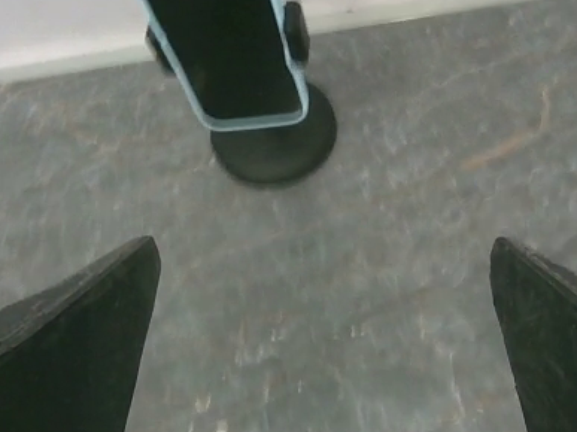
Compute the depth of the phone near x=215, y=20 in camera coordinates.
Approximately 320 mm

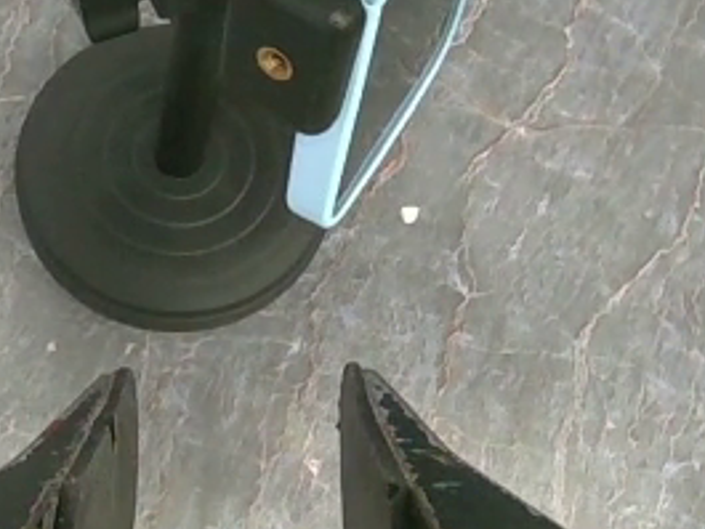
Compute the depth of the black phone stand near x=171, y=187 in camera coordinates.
Approximately 347 mm

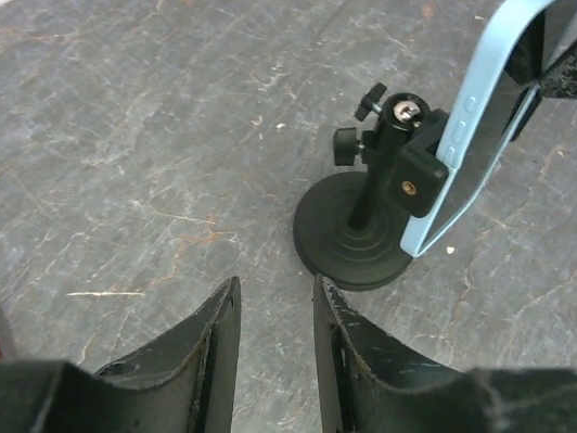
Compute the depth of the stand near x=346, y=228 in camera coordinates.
Approximately 371 mm

